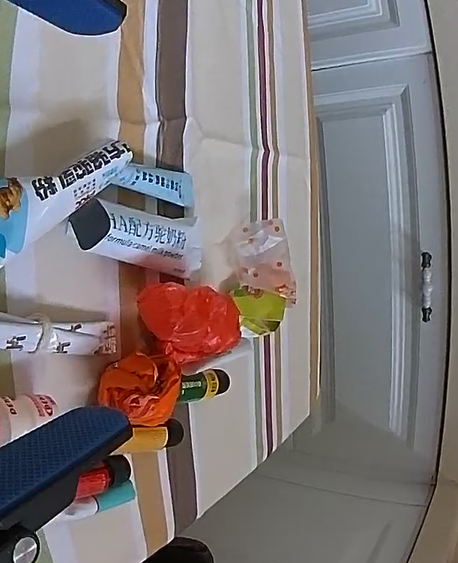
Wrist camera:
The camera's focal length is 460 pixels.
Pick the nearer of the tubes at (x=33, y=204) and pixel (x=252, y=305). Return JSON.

{"estimate": "tubes at (x=33, y=204)"}

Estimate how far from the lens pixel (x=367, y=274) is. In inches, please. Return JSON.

{"estimate_in": 31.1}

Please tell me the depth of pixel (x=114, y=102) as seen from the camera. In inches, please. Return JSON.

{"estimate_in": 9.8}

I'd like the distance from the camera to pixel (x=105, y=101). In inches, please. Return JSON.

{"estimate_in": 9.6}

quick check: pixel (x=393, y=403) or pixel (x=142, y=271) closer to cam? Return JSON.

{"estimate": "pixel (x=142, y=271)"}

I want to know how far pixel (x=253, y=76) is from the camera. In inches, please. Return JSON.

{"estimate_in": 15.0}

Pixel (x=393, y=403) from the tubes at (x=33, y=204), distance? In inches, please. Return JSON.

{"estimate_in": 31.0}

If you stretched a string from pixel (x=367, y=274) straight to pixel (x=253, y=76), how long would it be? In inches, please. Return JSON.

{"estimate_in": 19.6}

